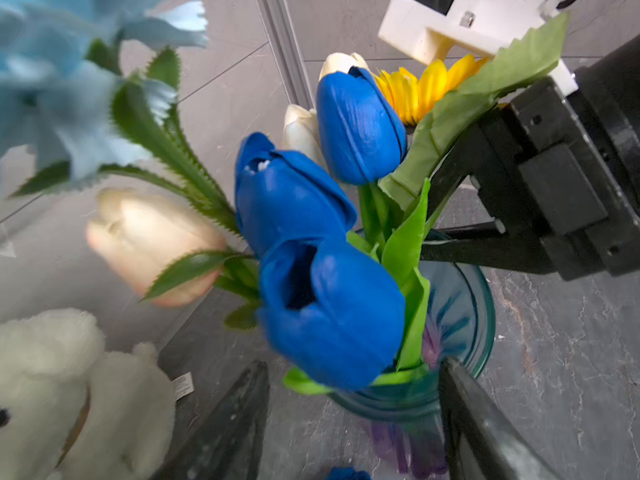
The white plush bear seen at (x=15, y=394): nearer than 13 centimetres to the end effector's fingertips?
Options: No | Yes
No
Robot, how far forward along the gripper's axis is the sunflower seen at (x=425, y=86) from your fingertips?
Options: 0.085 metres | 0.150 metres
0.085 metres
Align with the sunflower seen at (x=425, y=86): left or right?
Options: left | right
right
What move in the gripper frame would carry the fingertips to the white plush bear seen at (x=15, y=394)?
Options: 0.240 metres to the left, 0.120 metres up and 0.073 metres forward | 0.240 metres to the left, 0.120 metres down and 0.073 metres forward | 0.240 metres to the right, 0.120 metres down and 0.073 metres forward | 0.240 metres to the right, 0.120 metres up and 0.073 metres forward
0.240 metres to the left, 0.120 metres down and 0.073 metres forward
